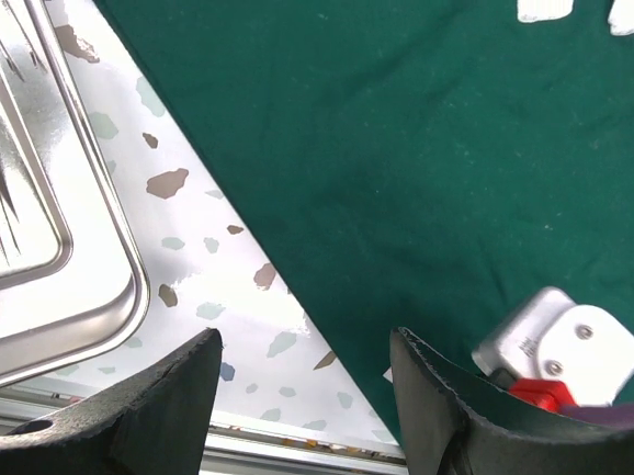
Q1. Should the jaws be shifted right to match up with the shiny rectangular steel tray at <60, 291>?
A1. No.

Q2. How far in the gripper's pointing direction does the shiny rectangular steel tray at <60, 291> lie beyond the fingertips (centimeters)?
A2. Still 5.3 centimeters.

